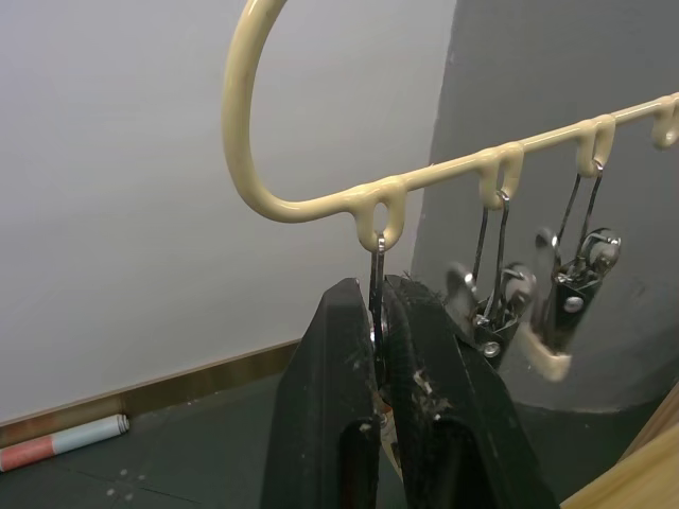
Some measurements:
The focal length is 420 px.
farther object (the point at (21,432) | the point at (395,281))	point at (21,432)
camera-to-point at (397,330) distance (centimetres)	7.9
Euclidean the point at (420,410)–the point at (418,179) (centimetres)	6.9
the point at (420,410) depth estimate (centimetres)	6.2
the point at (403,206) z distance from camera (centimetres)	11.3
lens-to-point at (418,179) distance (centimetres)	11.4
